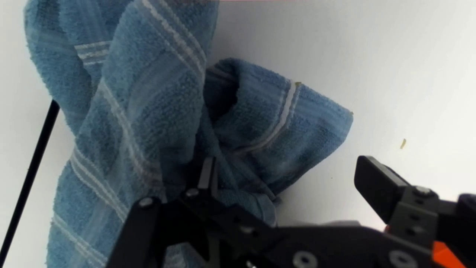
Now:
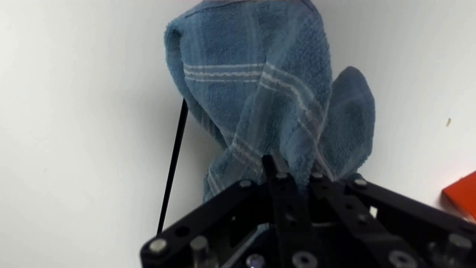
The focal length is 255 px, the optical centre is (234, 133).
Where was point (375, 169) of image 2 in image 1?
[318, 190]
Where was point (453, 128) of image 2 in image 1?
[406, 151]
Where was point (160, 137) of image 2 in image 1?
[26, 97]
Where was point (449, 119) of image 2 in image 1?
[404, 140]
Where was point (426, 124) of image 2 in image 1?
[380, 142]
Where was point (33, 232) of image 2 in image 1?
out of view
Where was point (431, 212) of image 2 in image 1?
on the gripper
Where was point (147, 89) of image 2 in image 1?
[13, 15]
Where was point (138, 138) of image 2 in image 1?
out of view
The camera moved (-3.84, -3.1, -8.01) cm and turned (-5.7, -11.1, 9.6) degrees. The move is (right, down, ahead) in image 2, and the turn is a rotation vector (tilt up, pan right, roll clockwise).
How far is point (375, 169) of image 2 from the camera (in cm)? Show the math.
Match in image 1: (318, 190)
Lens distortion: small
Without the rotation = (318, 190) rotated by (5.7, 11.1, -9.6) degrees = (382, 148)
Shift in y = 148 - 169 = -21 px
Pixels from centre = 148 - 133 = 15 px
Depth = (focal length × move down - pixels from centre × move ahead) / shift = (255 × (-3.1) - 15 × (-8.01)) / (-21) = (-790.5 - (-120.15)) / (-21) = -670.35 / (-21) = 31.9 cm
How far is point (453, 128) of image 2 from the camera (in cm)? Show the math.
Match in image 1: (406, 151)
Lens distortion: small
Without the rotation = (406, 151) rotated by (5.7, 11.1, -9.6) degrees = (489, 88)
Shift in y = 88 - 128 = -40 px
Pixels from centre = 88 - 133 = -45 px
Depth = (focal length × move down - pixels from centre × move ahead) / shift = (255 × (-3.1) - (-45) × (-8.01)) / (-40) = (-790.5 - 360.45) / (-40) = -1150.95 / (-40) = 28.8 cm
